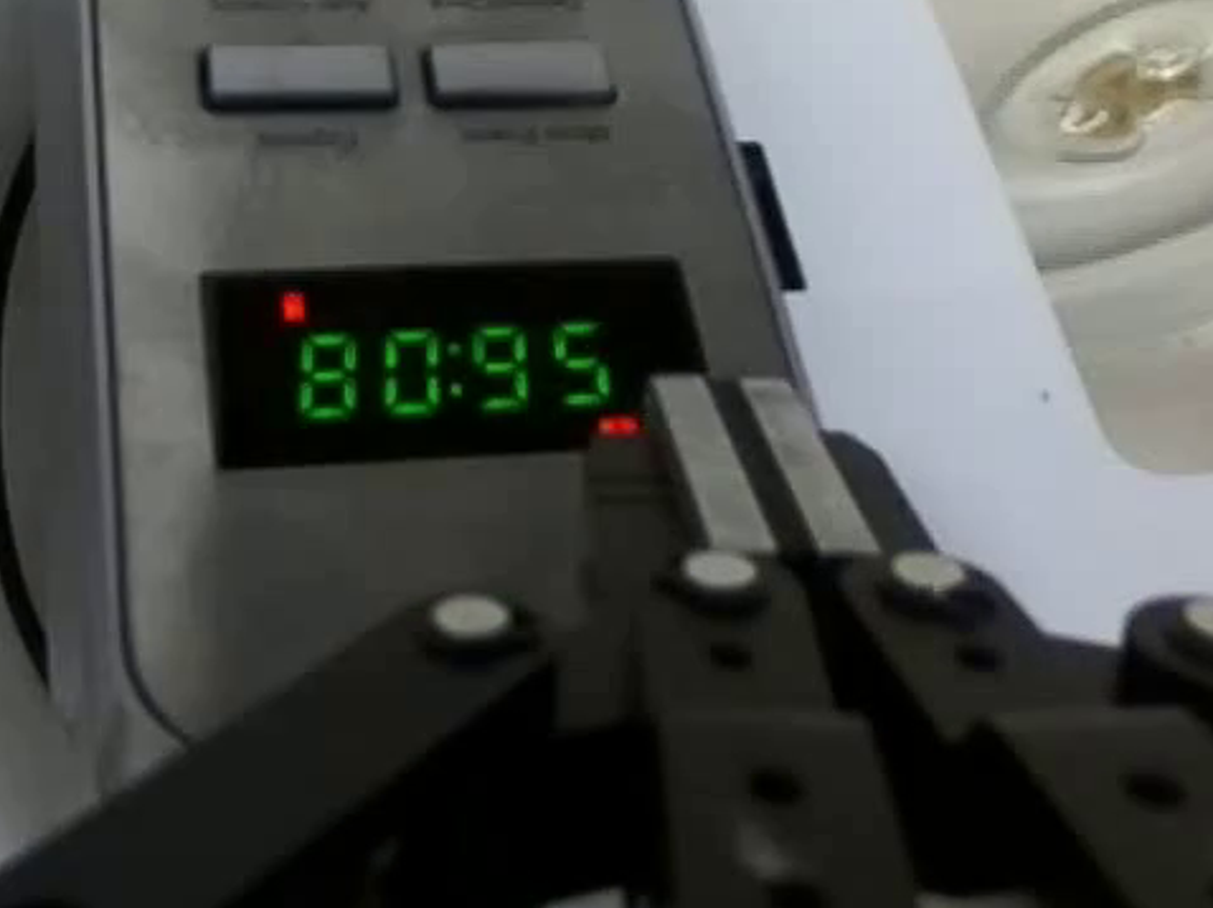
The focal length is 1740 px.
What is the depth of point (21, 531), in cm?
50.5
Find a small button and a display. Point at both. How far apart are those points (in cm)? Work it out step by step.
Small button: pixel (255, 74), depth ≈ 20.5 cm
Display: pixel (376, 358), depth ≈ 18.8 cm
Offset across the image ≈ 3.6 cm
Depth offset = 20.5 − 18.8 = 1.7 cm
Total distance = √(offset across the image² + depth offset²) = √(3.6² + 1.7²) = 4.0 cm
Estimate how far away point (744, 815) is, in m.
0.093
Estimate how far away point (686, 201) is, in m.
0.205
